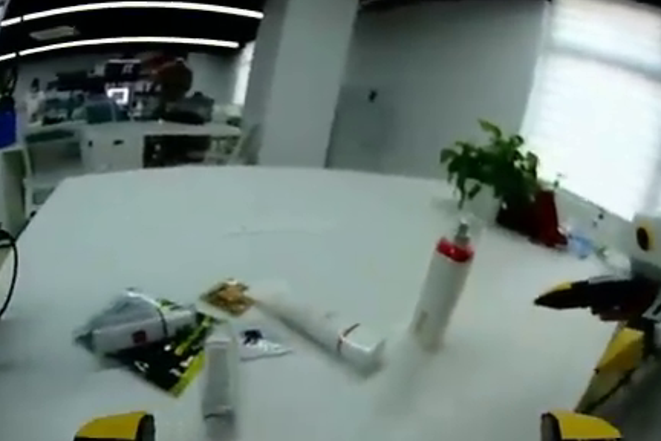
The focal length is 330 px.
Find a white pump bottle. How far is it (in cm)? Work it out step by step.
Position in the image: (439, 294)
Edges: (426, 278), (461, 291)
Span in pixels = sqrt((461 - 426)^2 + (291 - 278)^2) = 37 px
Real span: about 4.3 cm
Distance from the camera = focal length * real span / span in pixels = 330 * 4.3 / 37 = 38.4 cm
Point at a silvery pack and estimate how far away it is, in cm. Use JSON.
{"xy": [132, 320], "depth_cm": 27.2}
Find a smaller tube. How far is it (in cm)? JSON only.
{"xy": [218, 378], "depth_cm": 24.7}
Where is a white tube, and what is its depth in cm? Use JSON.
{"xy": [320, 331], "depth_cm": 35.2}
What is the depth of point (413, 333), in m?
0.402
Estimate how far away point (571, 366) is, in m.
0.398
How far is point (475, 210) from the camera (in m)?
1.086
